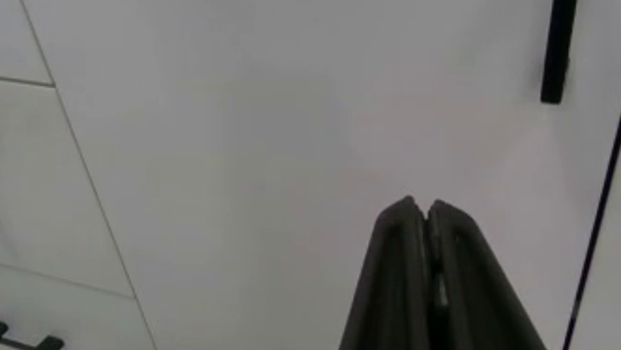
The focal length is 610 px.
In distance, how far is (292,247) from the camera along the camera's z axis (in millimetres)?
463

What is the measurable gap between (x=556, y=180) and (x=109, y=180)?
1.104ft

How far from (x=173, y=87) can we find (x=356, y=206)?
0.142 m

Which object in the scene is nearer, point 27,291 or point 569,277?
point 569,277

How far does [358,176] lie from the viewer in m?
0.401

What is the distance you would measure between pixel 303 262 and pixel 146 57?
179mm

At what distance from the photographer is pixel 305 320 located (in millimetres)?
506

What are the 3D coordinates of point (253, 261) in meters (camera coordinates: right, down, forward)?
(-0.043, 0.069, 0.489)

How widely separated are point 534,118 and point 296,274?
0.743 ft

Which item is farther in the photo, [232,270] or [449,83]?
[232,270]

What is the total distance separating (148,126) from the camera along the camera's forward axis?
45.0 centimetres

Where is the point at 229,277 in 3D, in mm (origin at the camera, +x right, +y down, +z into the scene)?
(-65, 86, 512)

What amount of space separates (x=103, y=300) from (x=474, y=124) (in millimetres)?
423

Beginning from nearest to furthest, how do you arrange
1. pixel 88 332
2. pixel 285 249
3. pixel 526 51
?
pixel 526 51, pixel 285 249, pixel 88 332

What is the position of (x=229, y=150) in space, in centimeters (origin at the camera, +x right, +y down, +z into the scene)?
(-5.4, -1.5, 43.2)

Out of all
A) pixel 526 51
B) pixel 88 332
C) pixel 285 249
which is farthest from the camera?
pixel 88 332

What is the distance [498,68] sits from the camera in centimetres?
32.3

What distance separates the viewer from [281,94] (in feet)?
1.273

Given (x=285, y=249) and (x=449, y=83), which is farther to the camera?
(x=285, y=249)

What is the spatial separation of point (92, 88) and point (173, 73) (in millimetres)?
73

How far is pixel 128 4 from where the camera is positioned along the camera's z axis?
39.7cm

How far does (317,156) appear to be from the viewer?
404 millimetres

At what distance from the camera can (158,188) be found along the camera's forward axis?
0.484m
